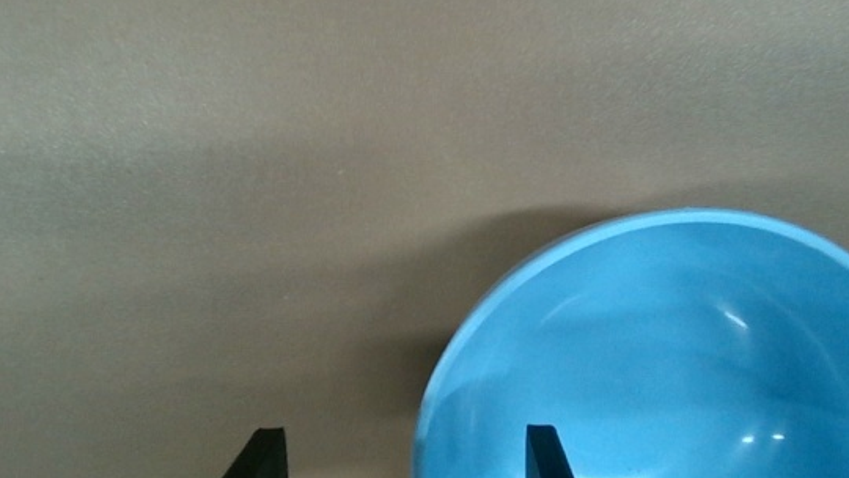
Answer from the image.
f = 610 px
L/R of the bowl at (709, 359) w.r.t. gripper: Right
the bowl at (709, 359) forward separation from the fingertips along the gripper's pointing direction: 3.0cm
